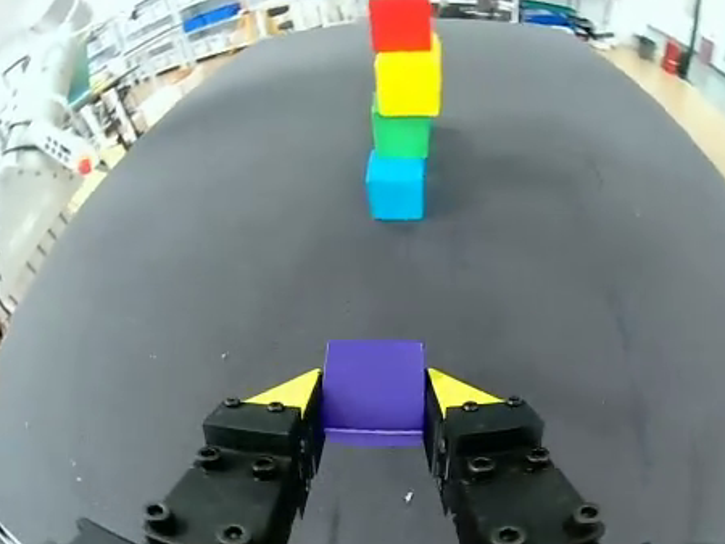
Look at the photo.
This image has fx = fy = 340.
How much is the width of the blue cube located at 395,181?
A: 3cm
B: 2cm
A: 3cm
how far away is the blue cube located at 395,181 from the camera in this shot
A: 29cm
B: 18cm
B: 18cm
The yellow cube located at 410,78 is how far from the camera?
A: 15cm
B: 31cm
A: 15cm
